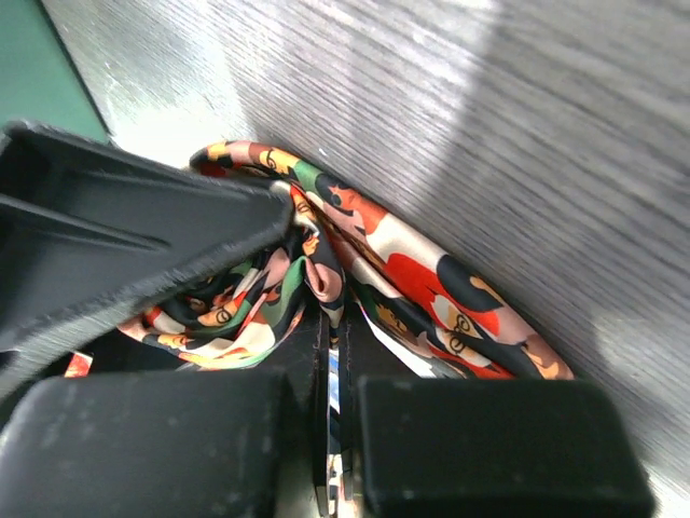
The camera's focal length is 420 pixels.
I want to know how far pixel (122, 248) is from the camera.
It's 11.5 cm away.

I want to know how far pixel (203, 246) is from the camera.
It's 11.5 cm away.

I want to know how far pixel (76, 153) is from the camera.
It's 12.2 cm away.

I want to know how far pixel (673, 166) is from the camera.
It's 4.6 cm away.

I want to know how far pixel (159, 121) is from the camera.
It's 20.6 cm away.

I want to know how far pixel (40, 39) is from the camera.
It's 21.7 cm away.

